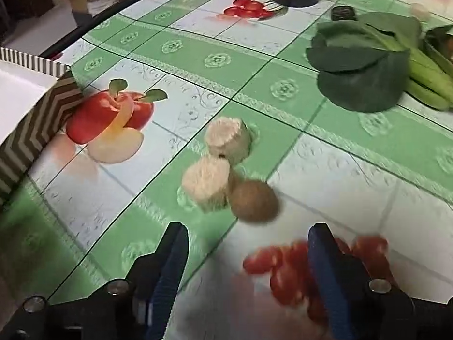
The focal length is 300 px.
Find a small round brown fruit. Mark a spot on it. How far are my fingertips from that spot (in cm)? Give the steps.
Where the fingertips would meet: pixel (249, 235), depth ≈ 12.9 cm
Small round brown fruit: pixel (253, 200), depth ≈ 13.9 cm
Forward = object depth − fingertip depth = 13.9 − 12.9 = 1.0 cm
Right of the fingertips ≈ 0.2 cm
Down from the fingertips ≈ -1.4 cm
Total distance = √(forward² + right² + down²) = √(1.0² + 0.2² + (-1.4)²) = 1.7 cm
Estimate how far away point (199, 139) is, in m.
0.19
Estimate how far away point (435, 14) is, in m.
0.28
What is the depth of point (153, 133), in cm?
19.8
